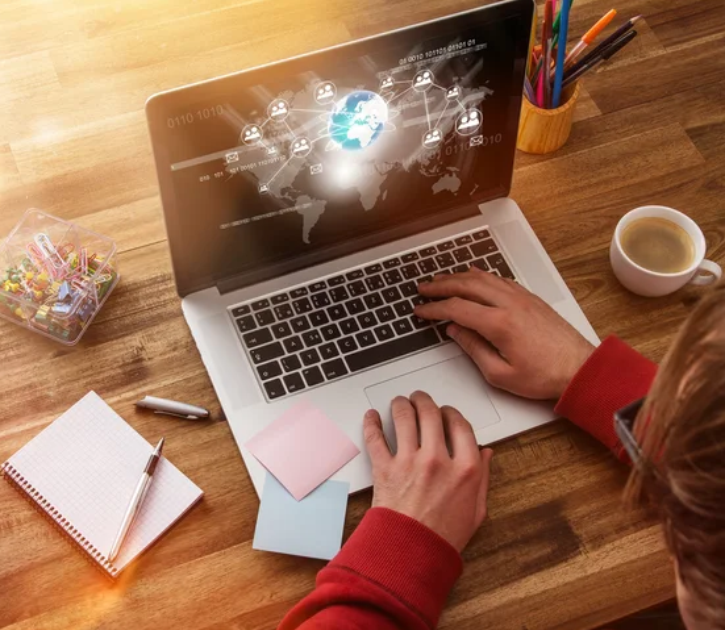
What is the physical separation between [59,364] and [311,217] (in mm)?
368

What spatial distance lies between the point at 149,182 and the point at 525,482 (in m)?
0.66

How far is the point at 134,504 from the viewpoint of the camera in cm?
96

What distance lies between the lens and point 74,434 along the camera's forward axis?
3.30 ft

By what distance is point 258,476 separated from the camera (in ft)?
3.23

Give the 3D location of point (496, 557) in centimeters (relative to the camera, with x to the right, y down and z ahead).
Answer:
(15, 28, 97)

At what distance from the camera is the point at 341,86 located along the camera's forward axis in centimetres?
93

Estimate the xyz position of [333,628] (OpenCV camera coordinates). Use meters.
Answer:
(-0.03, 0.32, 0.86)

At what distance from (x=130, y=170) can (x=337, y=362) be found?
429mm

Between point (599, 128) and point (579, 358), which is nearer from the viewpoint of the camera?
point (579, 358)

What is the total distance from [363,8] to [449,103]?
1.43ft

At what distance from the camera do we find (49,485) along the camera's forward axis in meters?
0.98

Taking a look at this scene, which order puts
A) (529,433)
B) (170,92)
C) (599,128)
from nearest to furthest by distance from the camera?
(170,92), (529,433), (599,128)

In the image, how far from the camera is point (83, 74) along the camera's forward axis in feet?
4.18

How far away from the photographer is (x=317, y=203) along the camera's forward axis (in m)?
1.05

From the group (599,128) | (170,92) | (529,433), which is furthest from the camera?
(599,128)

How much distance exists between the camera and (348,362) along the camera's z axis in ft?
3.46

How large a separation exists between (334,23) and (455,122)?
0.41 m

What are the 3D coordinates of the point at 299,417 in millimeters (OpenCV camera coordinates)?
(-77, 125, 1020)

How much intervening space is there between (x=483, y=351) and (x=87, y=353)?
0.50 m

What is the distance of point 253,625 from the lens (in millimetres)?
928

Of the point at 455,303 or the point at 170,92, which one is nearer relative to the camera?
the point at 170,92

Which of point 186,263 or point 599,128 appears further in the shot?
point 599,128
